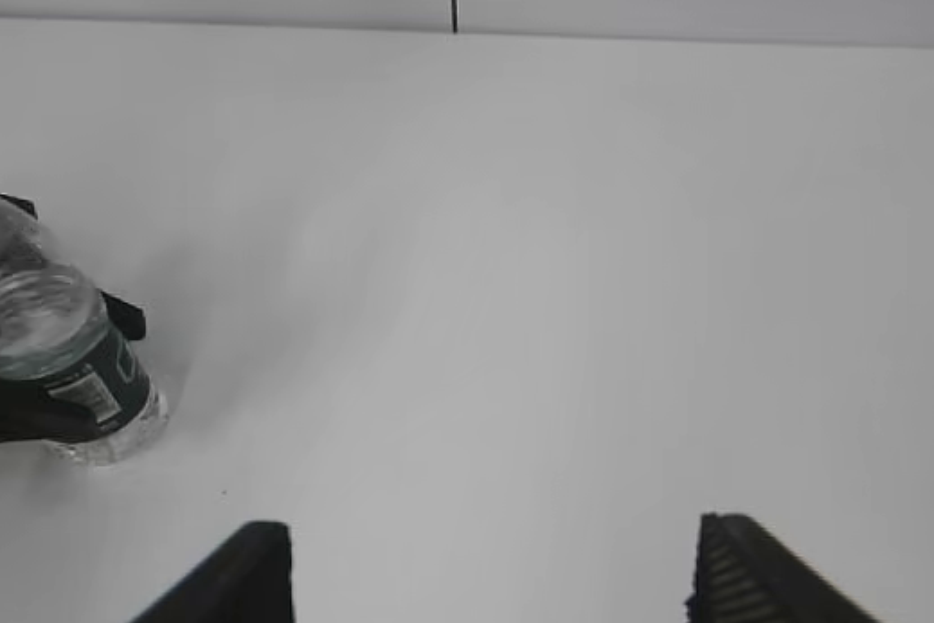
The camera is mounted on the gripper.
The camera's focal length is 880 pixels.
the bottle at x=20, y=310 along-axis offset from the gripper tips:
25.0 centimeters
the bottle at x=20, y=310 lateral offset from jaws:
18.9 centimeters to the left
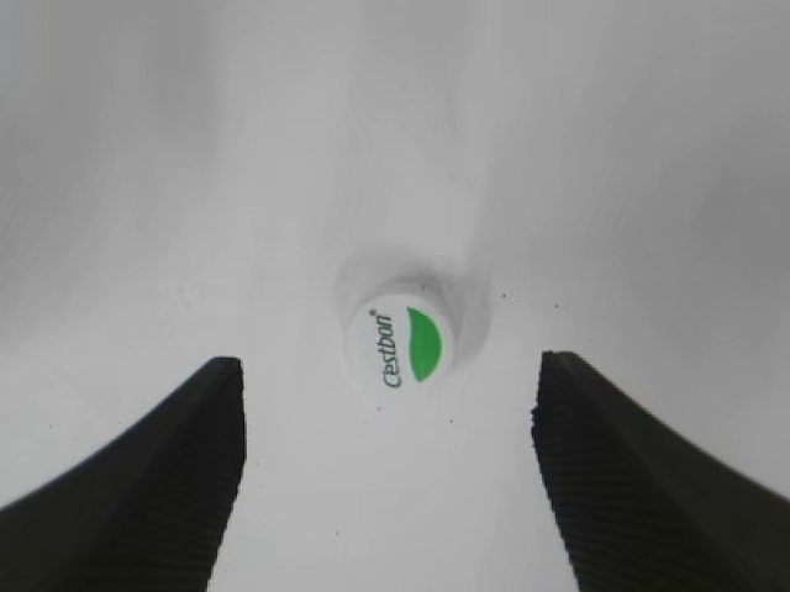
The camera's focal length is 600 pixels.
the white cap at x=399, y=336 along-axis offset from the gripper tips:
4.6 centimeters
the white cap at x=399, y=336 lateral offset from jaws:
0.3 centimeters to the right
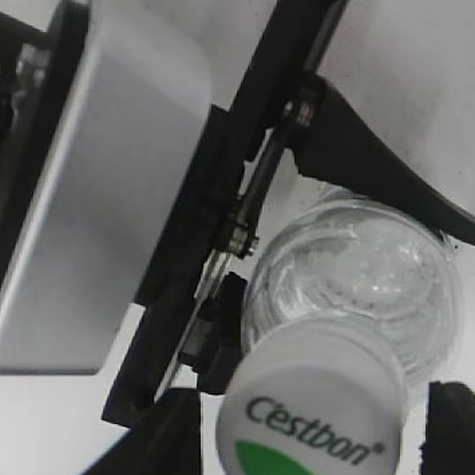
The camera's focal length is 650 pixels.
the bottle at x=321, y=462 lateral offset from jaws:
0.1 centimeters to the right
